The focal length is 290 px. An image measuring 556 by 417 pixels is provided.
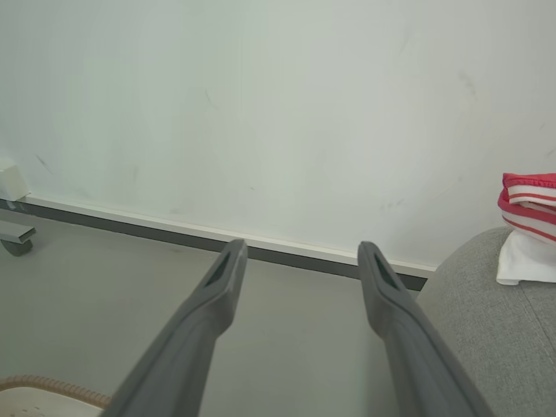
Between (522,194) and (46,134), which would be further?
(46,134)

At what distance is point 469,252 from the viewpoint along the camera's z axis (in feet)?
0.921

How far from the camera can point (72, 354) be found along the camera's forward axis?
49.7cm

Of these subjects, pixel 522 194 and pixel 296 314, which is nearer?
pixel 522 194

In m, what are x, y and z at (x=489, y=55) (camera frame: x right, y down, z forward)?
(0.298, -0.217, 0.379)

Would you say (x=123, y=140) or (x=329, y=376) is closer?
(x=329, y=376)

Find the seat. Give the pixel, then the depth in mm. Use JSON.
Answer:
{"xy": [514, 324], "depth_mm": 185}

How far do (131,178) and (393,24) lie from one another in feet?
1.996

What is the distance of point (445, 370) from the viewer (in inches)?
2.14

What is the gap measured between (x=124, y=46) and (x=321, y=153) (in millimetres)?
394

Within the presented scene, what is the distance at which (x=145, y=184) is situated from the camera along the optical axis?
687mm

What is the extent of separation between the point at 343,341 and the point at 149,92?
593 mm

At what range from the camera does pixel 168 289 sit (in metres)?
0.624

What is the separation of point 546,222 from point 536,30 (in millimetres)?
309

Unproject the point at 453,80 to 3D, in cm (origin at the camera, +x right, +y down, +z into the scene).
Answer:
(26.0, -19.2, 40.8)

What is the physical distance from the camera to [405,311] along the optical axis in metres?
0.073

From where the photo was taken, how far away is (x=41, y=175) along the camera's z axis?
0.776m

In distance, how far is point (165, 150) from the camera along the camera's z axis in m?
0.622
